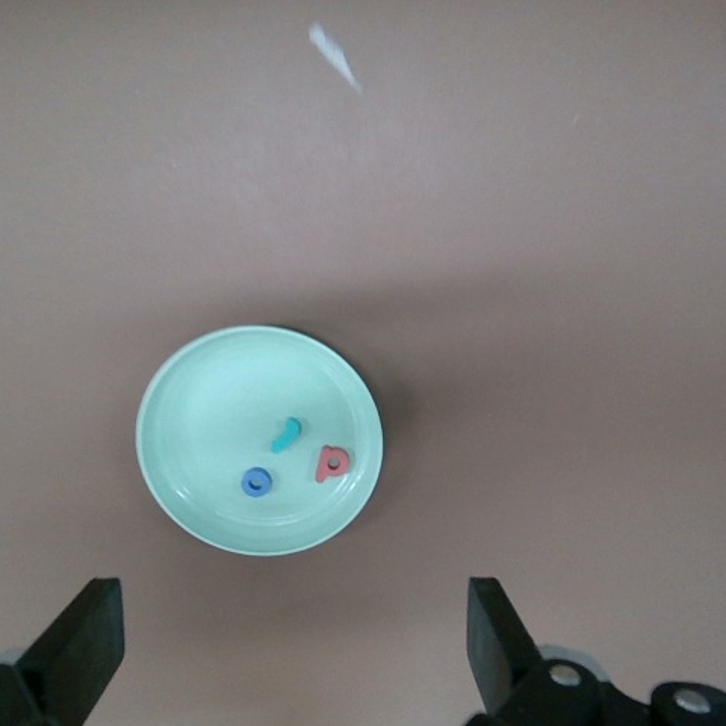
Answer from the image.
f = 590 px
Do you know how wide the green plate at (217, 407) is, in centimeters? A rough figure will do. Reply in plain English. Measured across, the green plate at (217, 407) comes to 20cm.
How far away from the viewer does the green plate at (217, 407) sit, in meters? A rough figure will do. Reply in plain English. The estimated depth of the green plate at (217, 407) from the camera is 0.49m.
